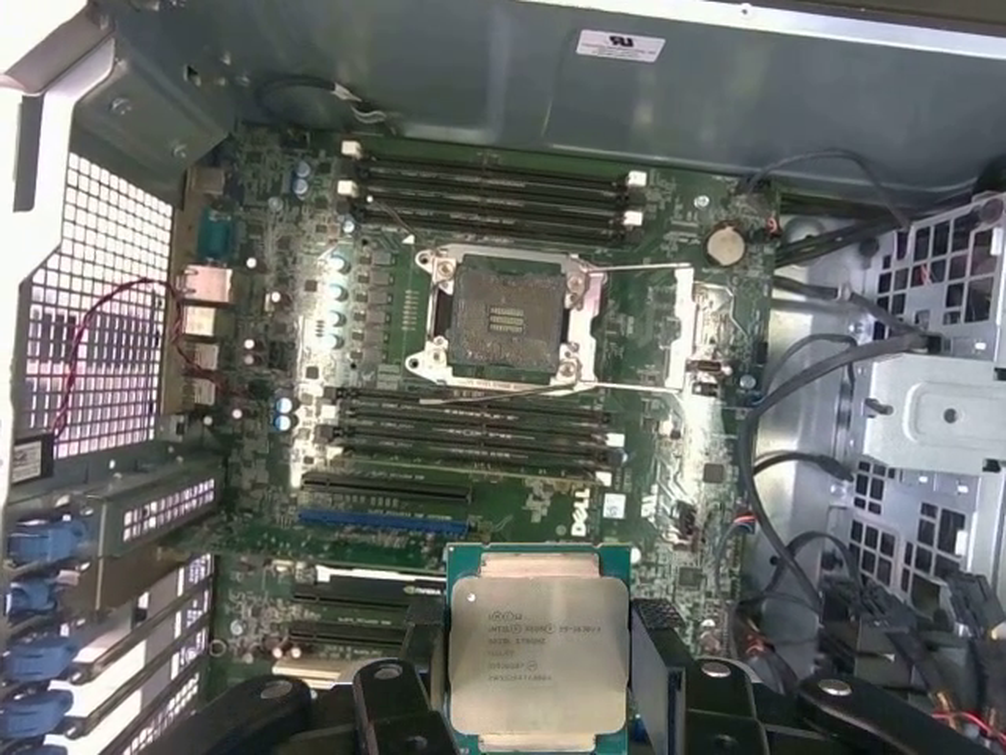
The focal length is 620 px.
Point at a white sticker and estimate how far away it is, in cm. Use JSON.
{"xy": [616, 44], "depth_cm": 22.6}
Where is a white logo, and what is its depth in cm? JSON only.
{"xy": [582, 510], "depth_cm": 34.3}
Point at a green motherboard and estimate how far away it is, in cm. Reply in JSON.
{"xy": [660, 456], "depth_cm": 34.3}
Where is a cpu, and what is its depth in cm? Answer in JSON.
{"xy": [538, 658], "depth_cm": 14.6}
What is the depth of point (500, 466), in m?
0.339
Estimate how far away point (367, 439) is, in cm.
33.5
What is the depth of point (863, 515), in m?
0.343
